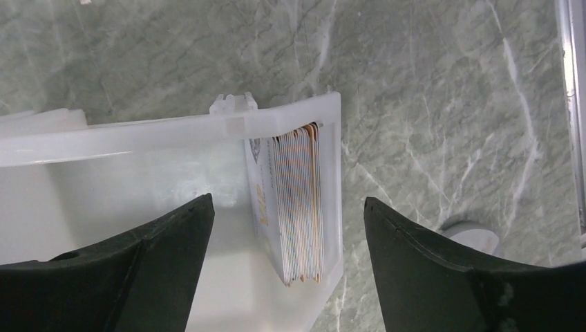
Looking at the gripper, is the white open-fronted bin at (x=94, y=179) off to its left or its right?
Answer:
left
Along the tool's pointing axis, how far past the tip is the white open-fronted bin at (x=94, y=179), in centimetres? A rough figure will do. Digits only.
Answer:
3
